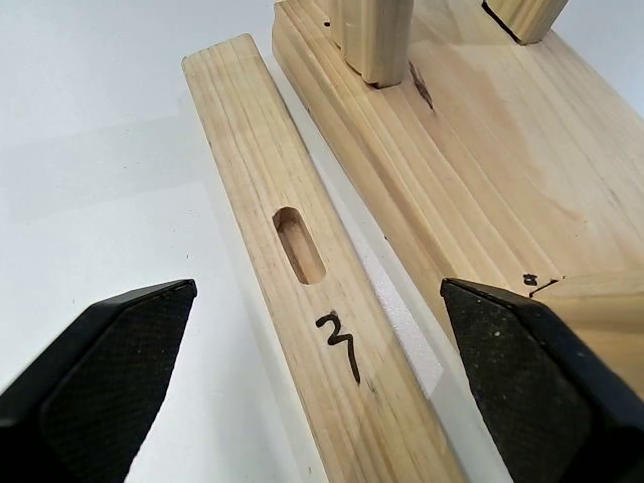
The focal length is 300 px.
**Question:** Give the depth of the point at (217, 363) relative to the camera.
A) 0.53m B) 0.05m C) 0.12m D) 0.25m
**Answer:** C

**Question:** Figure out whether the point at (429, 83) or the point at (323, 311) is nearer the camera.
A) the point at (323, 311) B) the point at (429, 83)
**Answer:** A

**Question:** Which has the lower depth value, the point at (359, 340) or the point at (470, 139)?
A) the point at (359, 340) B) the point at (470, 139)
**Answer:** A

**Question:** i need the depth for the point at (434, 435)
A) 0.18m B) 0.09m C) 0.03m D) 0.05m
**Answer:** B

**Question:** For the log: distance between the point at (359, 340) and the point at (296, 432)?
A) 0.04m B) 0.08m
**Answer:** A

